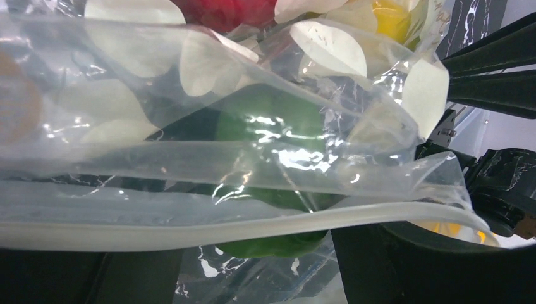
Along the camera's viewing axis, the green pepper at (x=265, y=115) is 8.1 cm out.
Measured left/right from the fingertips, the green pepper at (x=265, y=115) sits 0.3 cm right.
